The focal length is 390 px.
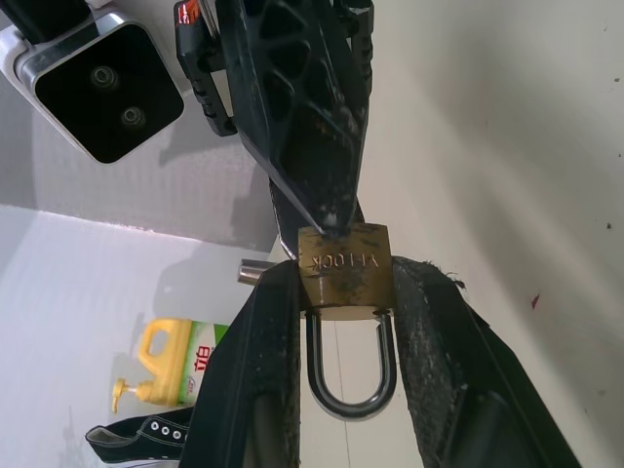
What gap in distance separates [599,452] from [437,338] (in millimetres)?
103

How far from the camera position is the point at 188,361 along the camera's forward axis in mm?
576

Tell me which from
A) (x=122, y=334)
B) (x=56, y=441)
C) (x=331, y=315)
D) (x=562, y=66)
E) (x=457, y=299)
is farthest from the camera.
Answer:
(x=122, y=334)

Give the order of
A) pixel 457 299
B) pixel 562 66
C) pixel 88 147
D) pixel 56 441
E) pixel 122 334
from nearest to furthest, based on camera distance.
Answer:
pixel 457 299
pixel 88 147
pixel 562 66
pixel 56 441
pixel 122 334

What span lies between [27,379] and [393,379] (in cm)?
69.8

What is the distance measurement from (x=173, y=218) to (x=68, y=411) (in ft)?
1.272

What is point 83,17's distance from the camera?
0.376 ft

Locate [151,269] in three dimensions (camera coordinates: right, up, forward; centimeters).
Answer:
(-31.9, -6.7, 76.0)

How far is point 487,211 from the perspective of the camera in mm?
195

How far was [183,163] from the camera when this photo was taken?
725mm

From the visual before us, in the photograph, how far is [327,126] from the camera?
8.3cm

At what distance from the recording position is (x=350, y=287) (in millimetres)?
90

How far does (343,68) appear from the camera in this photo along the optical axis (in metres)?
0.082

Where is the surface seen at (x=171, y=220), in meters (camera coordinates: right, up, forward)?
(-0.295, 0.032, 0.802)

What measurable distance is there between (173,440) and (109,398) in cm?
16.6

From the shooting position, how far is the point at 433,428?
6.6 cm

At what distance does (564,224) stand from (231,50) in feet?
0.450

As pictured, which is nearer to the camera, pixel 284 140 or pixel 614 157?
pixel 284 140

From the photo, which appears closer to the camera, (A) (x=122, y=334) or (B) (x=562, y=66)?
(B) (x=562, y=66)

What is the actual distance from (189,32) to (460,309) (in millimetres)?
102

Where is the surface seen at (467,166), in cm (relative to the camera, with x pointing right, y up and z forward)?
(8.9, 4.0, 21.7)

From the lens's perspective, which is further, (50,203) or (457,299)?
(50,203)

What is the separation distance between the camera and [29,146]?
2.257 ft
